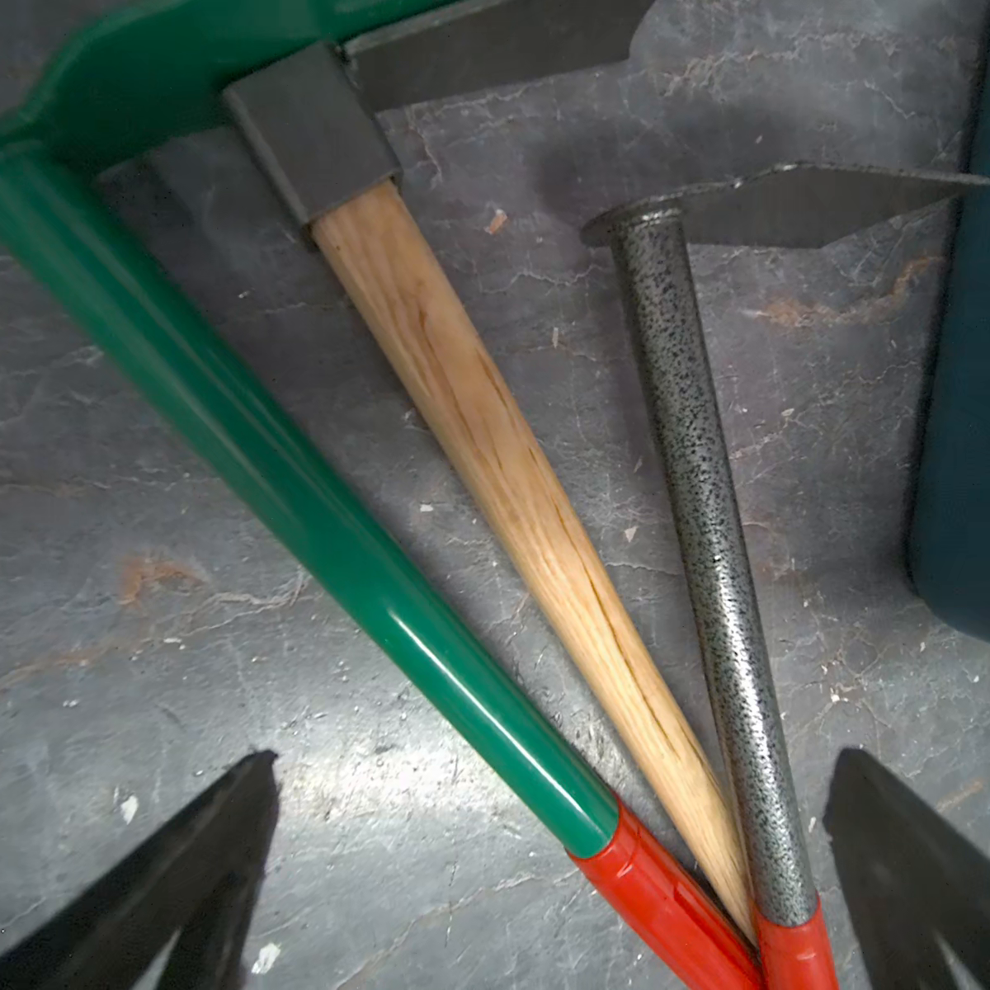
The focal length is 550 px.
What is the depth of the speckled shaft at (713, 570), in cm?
17.5
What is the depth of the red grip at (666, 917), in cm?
18.1
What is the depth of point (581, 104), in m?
0.19
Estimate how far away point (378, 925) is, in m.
0.18
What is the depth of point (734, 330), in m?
0.22
